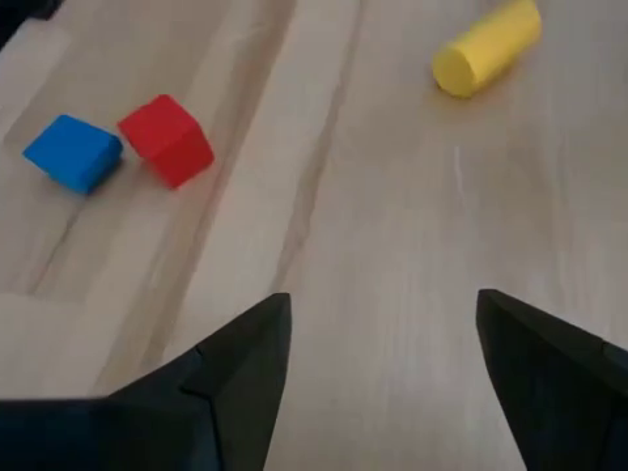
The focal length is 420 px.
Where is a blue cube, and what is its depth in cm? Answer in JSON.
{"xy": [75, 151], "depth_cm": 20.9}
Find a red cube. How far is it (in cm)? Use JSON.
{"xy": [162, 131], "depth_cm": 20.2}
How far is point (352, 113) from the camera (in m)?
0.243
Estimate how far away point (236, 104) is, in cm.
24.9
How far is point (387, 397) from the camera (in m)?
0.174
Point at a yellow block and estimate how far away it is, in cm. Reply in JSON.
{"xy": [486, 50], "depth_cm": 22.6}
